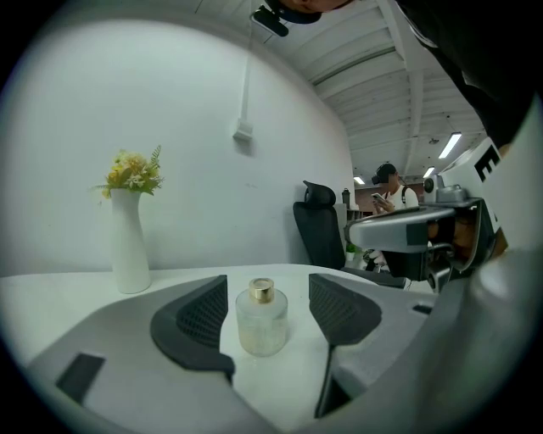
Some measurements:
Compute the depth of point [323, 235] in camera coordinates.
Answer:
78.0 cm
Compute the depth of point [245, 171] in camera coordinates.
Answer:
57.3 cm
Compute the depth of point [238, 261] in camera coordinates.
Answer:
54.4 cm
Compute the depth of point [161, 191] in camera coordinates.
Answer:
35.3 cm
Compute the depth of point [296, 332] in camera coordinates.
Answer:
16.2 cm
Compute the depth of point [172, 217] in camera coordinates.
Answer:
37.9 cm
